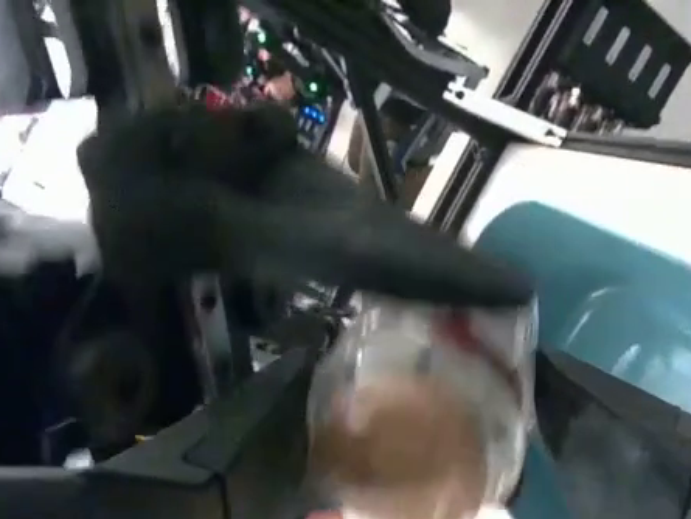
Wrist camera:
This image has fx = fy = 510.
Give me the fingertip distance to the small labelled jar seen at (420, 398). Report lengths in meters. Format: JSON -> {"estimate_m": 0.020}
